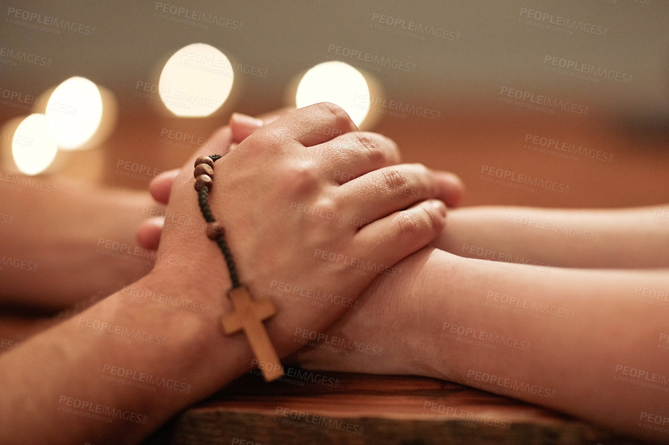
How about the wooden cross pendant, does it exceed 0.05 meters across? -> no
What is the longest dimension of the wooden cross pendant? (in m) Roughly is fine. -> around 0.04 meters
From the camera, how far is the wooden cross pendant? (in m) Roughly is fine. -> Maybe 0.19 meters.
